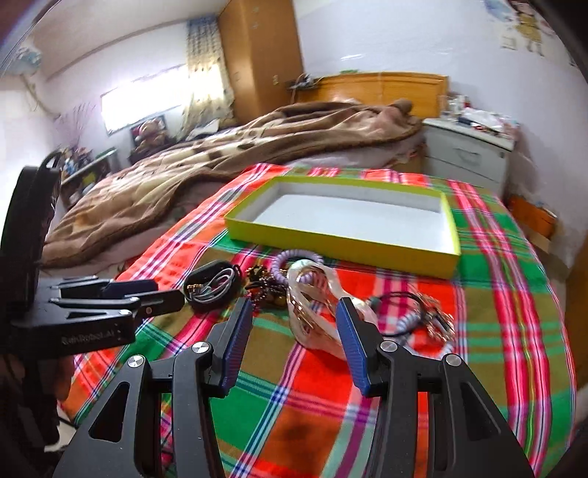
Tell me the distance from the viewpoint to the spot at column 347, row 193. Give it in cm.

Approximately 34.0 centimetres.

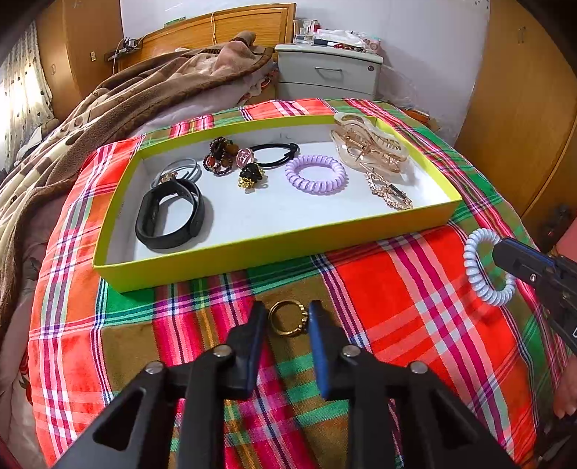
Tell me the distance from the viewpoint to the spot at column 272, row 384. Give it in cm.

Approximately 9.8 centimetres.

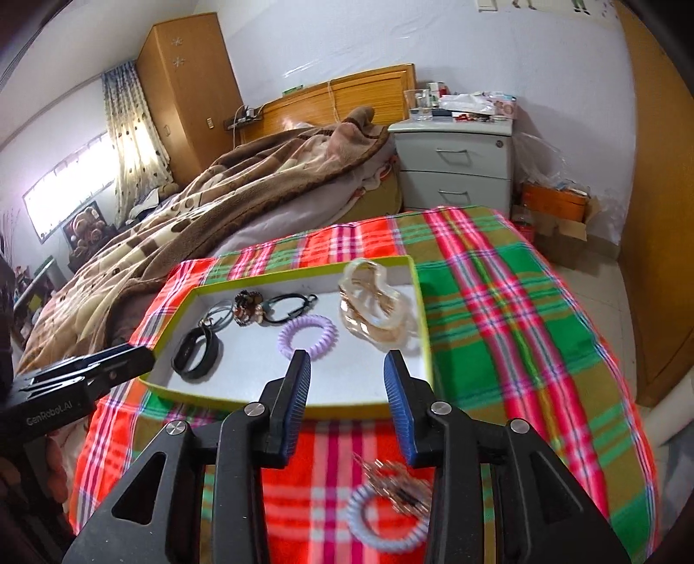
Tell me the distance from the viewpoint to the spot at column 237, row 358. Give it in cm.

Approximately 24.4 centimetres.

